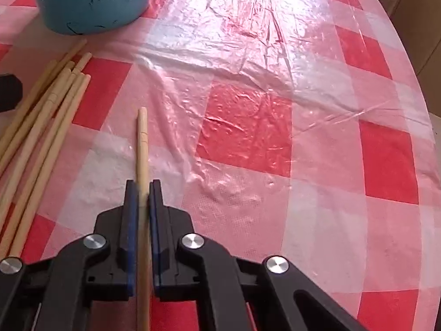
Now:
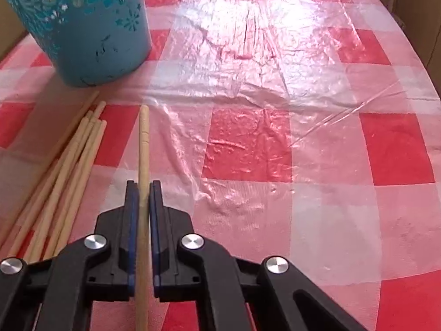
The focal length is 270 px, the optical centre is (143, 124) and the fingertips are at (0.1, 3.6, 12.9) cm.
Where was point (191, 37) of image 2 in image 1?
[193, 2]
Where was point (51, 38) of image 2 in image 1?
out of view
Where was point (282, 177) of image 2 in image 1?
[280, 170]
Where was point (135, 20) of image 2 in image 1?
out of view
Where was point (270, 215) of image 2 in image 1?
[265, 210]
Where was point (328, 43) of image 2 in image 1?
[335, 41]
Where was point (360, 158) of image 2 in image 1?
[356, 165]
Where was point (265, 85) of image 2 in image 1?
[270, 68]
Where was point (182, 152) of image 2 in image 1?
[175, 124]
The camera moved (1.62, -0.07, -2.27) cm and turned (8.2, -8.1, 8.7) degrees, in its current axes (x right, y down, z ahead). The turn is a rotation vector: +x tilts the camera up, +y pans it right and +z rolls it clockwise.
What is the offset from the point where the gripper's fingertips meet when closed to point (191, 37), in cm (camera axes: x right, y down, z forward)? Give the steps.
Same point in image 1: (193, 2)
Lens distortion: noticeable, but triangulation still works here
Without the rotation = (193, 2) rotated by (-8.2, 8.1, -8.7) degrees = (214, 34)
Parallax in x = 214 - 191 = 23 px
Pixels from centre = 214 - 143 = 71 px
Depth = (focal length × move right - pixels from centre × move ahead) / parallax = (270 × 1.62 - 71 × (-2.27)) / 23 = (437.4 - (-161.17)) / 23 = 598.57 / 23 = 26.0 cm
Right of the camera ≈ 4.8 cm
Down from the camera ≈ -8.7 cm
From the fingertips = (right, down, depth) - fingertips = (4.8, -8.7, 26.0) - (0.1, 3.6, 12.9) = (4.7, -12.3, 13.1) cm
Would closing now pinch that exact spot? no
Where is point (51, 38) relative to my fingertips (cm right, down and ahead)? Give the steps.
Same point in image 1: out of view, so can't triangulate
Estimated depth ≈ 20.2 cm
Right of the camera ≈ -7.5 cm
Down from the camera ≈ -6.9 cm
From the fingertips = (right, down, depth) - fingertips = (-7.5, -6.9, 20.2) - (0.1, 3.6, 12.9) = (-7.6, -10.5, 7.3) cm
Would closing now pinch that exact spot? no
